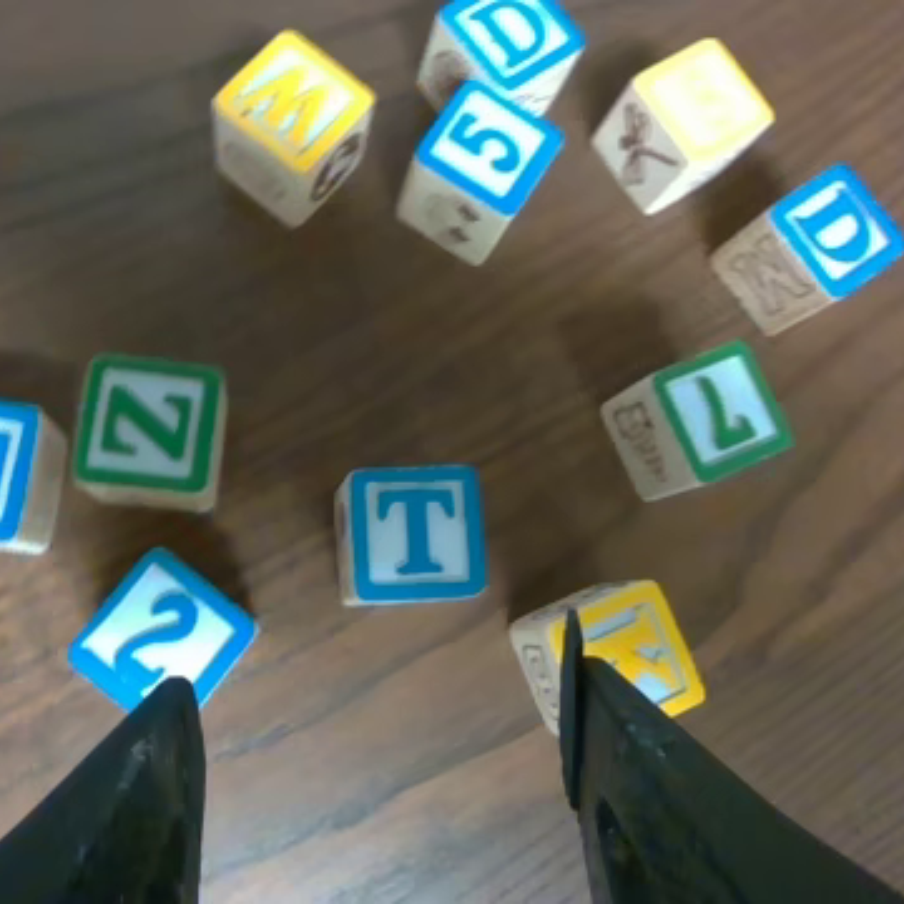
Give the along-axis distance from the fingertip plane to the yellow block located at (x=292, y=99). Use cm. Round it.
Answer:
15
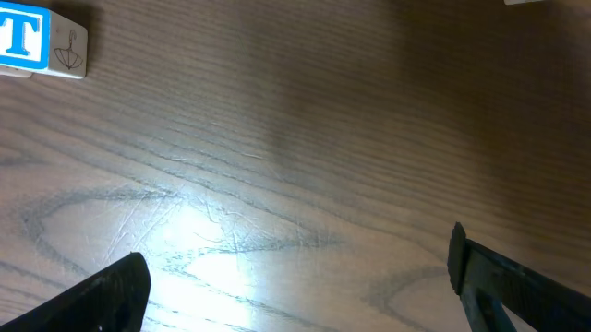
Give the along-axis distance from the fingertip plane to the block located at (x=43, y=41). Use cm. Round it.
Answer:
9
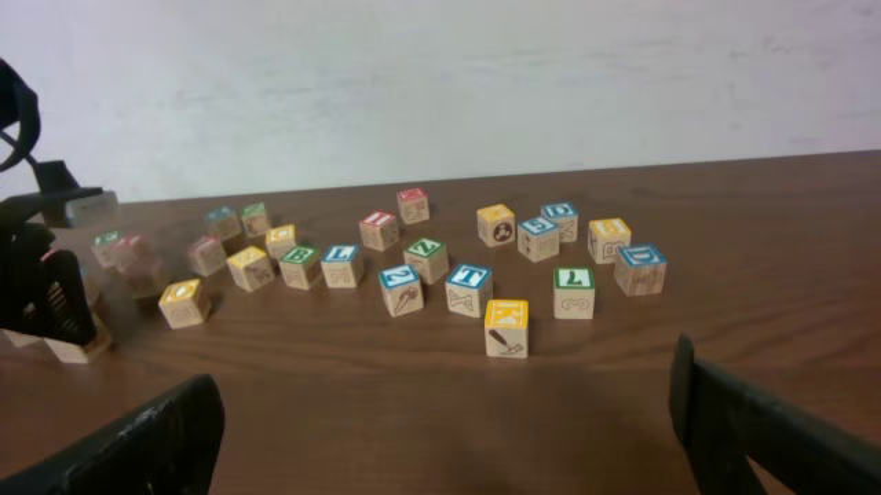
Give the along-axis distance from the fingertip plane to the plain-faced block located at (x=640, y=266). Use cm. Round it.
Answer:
24
